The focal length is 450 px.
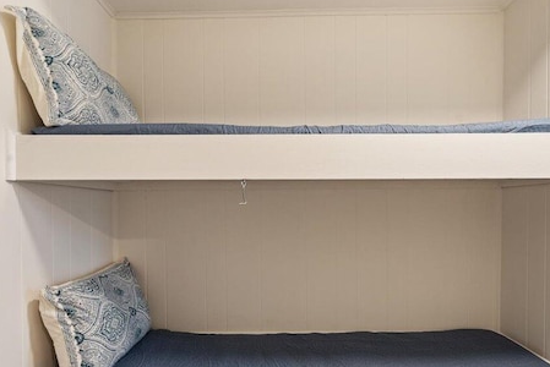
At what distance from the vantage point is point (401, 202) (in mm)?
1761

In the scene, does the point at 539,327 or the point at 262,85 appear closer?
the point at 539,327

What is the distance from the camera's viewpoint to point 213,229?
1779 mm

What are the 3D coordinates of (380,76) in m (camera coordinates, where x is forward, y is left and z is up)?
(1.77, -0.41, 0.42)

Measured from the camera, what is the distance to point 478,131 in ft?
3.63

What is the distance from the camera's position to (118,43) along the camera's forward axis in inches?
71.5

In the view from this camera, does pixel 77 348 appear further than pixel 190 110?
No

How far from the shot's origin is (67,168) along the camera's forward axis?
111cm

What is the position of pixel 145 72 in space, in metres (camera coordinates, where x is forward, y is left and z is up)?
(1.81, 0.51, 0.43)

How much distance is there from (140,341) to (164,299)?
0.23m

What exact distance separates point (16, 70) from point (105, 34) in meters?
0.64

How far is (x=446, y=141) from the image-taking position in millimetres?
1086

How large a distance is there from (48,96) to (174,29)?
2.58 ft

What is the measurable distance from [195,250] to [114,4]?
0.96 meters

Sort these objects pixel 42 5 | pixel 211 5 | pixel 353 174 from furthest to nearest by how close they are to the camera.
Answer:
pixel 211 5, pixel 42 5, pixel 353 174

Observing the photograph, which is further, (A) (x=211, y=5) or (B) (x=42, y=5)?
(A) (x=211, y=5)

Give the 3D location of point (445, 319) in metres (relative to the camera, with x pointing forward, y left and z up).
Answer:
(1.75, -0.67, -0.54)

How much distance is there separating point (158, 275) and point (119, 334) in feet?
1.41

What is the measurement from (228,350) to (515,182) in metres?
1.16

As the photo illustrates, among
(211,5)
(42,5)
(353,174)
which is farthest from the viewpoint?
(211,5)

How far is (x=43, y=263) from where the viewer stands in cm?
125

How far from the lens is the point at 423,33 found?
177 cm

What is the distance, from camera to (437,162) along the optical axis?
3.55 feet
